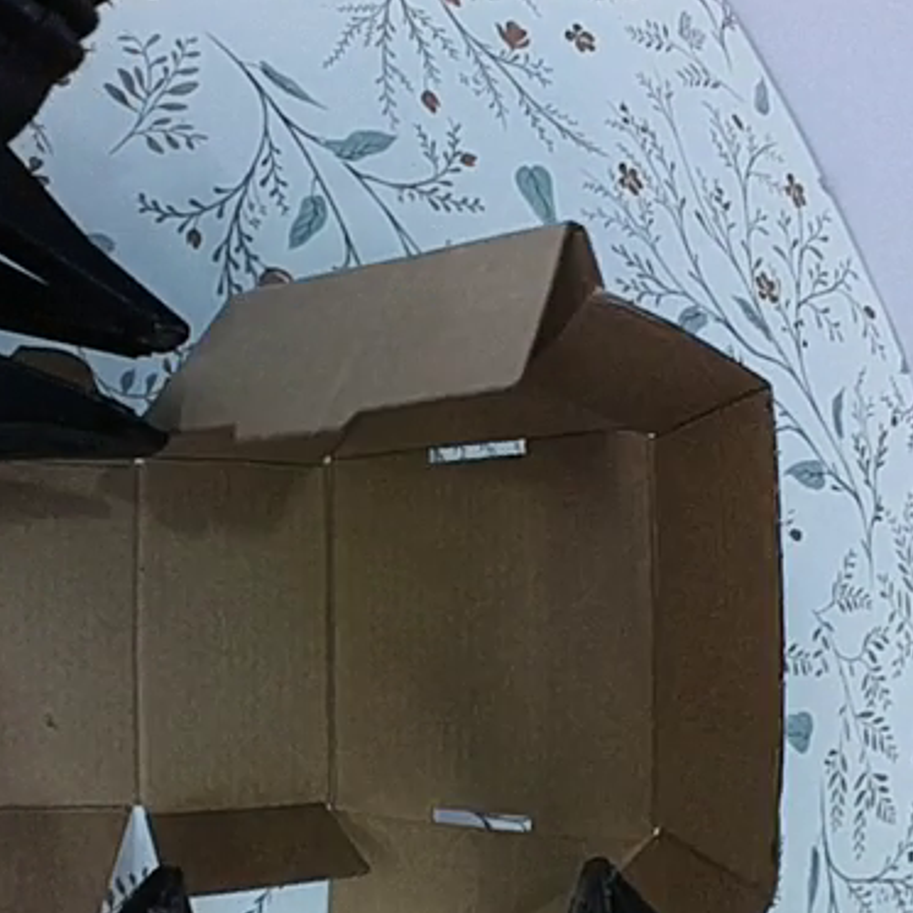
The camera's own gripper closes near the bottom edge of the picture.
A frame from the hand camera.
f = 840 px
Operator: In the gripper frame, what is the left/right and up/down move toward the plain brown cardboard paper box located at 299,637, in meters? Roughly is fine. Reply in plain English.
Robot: Aligning the claw with the plain brown cardboard paper box located at 299,637 in the end effector's frame takes 0.02 meters to the left and 0.06 meters down.
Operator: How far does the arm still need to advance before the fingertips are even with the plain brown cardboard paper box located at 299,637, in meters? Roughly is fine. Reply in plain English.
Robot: The approach depth from the fingertips to the plain brown cardboard paper box located at 299,637 is about 0.14 meters.
